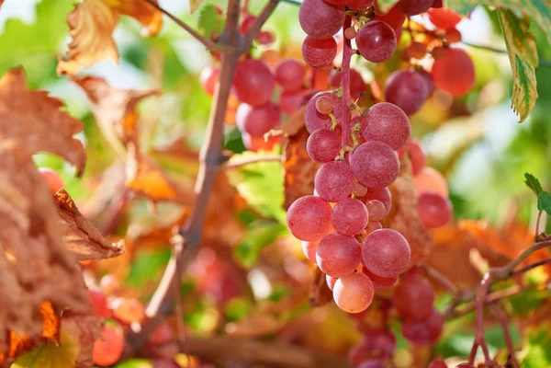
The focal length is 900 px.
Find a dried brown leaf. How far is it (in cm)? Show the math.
Location: (83, 232)
Edges: (53, 196), (106, 258)
Size in the image = √((106 − 53)² + (258 − 196)²) = 82 px
Real size ≈ 3.2 cm
Depth = focal length × real size / size in the image = 900 × 3.2 / 82 = 35.1 cm
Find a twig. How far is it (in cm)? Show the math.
Location: (253, 161)
Edges: (225, 167), (282, 156)
Size in the image = √((282 − 225)² + (167 − 156)²) = 58 px
Real size ≈ 3.0 cm
Depth = focal length × real size / size in the image = 900 × 3.0 / 58 = 46.6 cm
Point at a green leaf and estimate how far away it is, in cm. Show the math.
Location: (521, 61)
Edges: (511, 11), (525, 119)
Size in the image = √((525 − 511)² + (119 − 11)²) = 109 px
Real size ≈ 4.2 cm
Depth = focal length × real size / size in the image = 900 × 4.2 / 109 = 34.7 cm
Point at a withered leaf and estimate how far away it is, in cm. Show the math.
Location: (409, 214)
Edges: (401, 160), (420, 262)
Size in the image = √((420 − 401)² + (262 − 160)²) = 104 px
Real size ≈ 4.7 cm
Depth = focal length × real size / size in the image = 900 × 4.7 / 104 = 40.7 cm
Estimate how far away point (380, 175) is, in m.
0.334
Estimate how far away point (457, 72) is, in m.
0.428
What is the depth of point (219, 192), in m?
0.601
